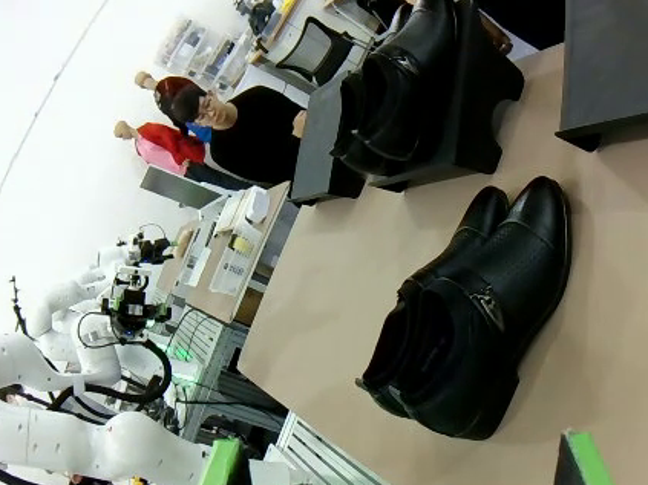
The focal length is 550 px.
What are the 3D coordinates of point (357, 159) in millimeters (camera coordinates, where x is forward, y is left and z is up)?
(753, -45, 114)

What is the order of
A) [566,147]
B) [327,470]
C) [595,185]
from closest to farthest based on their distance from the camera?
1. [595,185]
2. [566,147]
3. [327,470]

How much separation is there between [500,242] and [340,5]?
4.99 m

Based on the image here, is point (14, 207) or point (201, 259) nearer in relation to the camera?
point (201, 259)

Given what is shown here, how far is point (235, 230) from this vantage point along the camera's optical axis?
8.174 ft

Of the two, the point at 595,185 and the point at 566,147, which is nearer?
the point at 595,185

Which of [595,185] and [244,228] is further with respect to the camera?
[244,228]

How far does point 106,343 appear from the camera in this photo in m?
1.23

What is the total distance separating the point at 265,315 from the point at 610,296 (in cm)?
86.6

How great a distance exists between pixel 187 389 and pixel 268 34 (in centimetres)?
360.4

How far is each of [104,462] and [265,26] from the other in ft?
15.37

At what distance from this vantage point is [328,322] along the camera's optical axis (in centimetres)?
90.6

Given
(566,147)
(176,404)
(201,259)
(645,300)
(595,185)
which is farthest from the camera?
(201,259)

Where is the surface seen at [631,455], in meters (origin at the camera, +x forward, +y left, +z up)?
(0.337, -0.223, -0.152)

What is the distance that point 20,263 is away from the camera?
4.75 m

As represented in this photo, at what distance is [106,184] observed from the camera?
526.6cm

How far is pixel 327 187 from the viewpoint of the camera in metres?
1.01

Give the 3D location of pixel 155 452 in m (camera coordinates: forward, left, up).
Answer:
(0.929, 0.315, -0.372)

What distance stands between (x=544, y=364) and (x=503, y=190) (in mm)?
249

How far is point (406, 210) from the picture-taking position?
0.83 meters

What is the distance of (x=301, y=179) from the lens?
1152mm

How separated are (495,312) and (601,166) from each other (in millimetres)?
194

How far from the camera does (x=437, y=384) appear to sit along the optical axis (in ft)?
1.48
